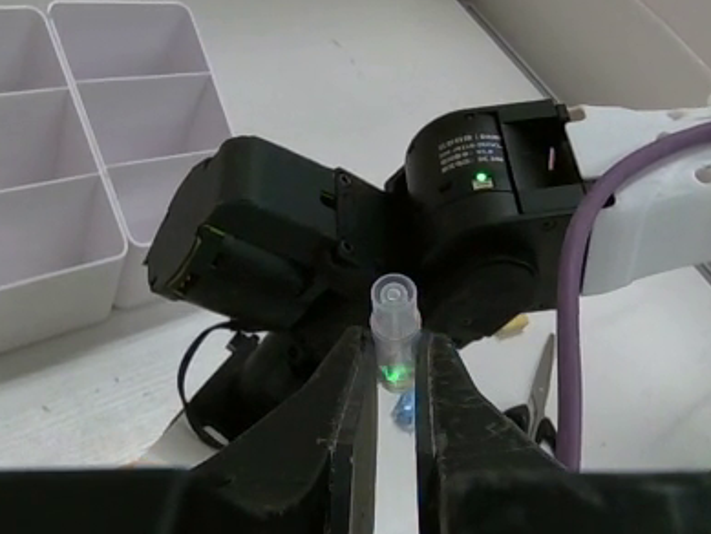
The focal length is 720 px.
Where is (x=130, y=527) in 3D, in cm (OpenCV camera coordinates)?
(-1.0, 1.2, 3.4)

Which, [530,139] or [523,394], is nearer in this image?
[530,139]

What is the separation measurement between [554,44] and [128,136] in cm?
65.7

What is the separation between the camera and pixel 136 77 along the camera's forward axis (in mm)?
521

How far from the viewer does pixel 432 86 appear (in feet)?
2.68

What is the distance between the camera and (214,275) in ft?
0.89

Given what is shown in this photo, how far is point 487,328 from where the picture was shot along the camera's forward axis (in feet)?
0.93

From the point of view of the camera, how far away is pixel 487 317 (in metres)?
0.28

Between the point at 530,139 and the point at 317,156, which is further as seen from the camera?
the point at 317,156

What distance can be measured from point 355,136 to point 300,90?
0.238 feet

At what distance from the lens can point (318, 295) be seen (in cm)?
28.8

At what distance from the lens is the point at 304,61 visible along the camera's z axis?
29.61 inches

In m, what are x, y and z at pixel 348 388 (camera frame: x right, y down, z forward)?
(-0.001, 0.018, 0.107)

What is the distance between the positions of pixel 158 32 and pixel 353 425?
47.1 cm

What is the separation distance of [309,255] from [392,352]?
140 mm

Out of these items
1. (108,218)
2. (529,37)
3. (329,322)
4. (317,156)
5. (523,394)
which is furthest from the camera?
(529,37)

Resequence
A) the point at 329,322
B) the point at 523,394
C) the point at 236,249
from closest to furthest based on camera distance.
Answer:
1. the point at 236,249
2. the point at 329,322
3. the point at 523,394

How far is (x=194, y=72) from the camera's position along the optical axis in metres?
0.52

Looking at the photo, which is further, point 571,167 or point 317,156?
point 317,156

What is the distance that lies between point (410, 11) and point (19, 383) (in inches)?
26.18

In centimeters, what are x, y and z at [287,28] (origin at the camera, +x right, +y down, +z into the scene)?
(-7.1, -25.6, 77.6)

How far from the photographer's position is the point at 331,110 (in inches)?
28.31

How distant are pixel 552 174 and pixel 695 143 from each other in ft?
0.18
